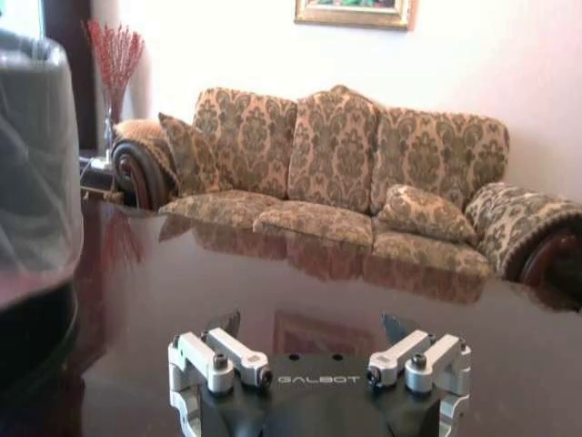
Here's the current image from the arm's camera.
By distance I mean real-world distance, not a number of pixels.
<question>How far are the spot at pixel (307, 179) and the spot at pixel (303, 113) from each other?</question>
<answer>Around 33.7 centimetres</answer>
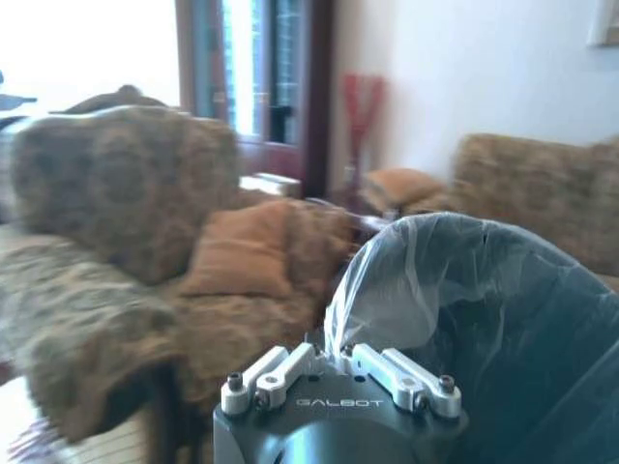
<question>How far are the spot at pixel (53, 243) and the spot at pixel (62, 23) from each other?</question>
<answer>Around 198.0 centimetres</answer>
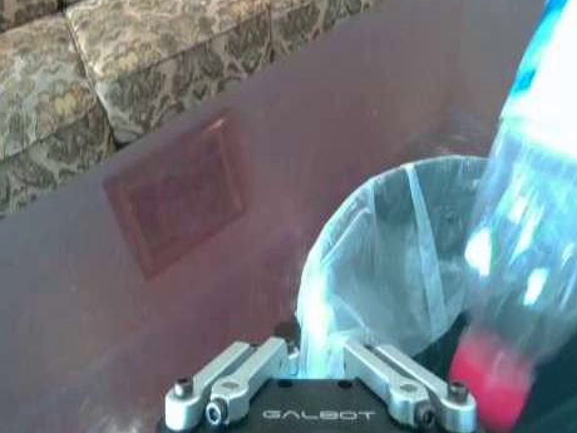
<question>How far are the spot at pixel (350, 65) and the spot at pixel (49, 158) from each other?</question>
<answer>Around 81.4 centimetres</answer>
